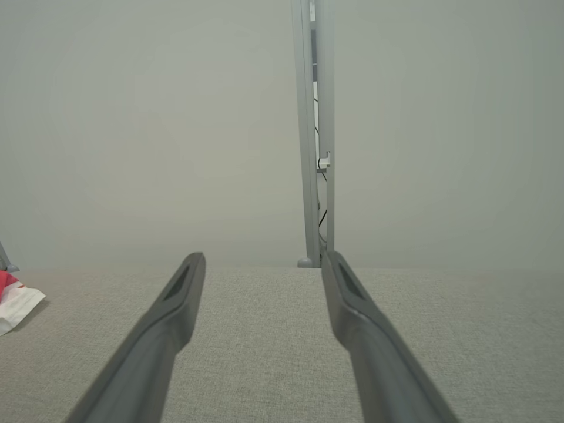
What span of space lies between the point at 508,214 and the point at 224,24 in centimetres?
69.6

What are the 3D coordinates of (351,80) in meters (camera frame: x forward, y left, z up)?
(0.605, -0.136, 0.259)

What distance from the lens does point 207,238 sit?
0.73m

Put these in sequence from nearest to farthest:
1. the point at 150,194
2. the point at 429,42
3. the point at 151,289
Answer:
the point at 151,289 → the point at 429,42 → the point at 150,194

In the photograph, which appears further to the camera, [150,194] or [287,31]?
[150,194]

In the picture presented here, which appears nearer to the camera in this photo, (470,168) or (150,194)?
(470,168)

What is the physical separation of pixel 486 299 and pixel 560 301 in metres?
0.08

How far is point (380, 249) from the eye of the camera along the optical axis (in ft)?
2.30

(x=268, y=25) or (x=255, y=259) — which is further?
(x=255, y=259)

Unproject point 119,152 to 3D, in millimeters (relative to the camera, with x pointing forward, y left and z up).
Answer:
(683, 395, 144)

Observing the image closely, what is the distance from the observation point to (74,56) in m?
0.62

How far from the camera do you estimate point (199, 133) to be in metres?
0.66

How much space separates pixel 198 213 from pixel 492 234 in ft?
2.18

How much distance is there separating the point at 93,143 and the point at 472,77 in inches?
32.41

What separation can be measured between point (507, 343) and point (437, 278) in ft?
0.42

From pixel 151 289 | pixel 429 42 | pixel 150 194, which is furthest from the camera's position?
pixel 150 194

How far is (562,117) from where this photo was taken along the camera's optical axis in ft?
1.85

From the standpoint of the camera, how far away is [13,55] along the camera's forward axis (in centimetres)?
62.6

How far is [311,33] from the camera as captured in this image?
600 millimetres

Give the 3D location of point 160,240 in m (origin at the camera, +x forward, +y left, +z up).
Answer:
(0.746, 0.326, -0.077)

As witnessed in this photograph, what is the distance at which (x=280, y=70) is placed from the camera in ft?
1.99

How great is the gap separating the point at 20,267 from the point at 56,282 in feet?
1.89

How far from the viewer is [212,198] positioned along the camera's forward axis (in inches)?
27.55
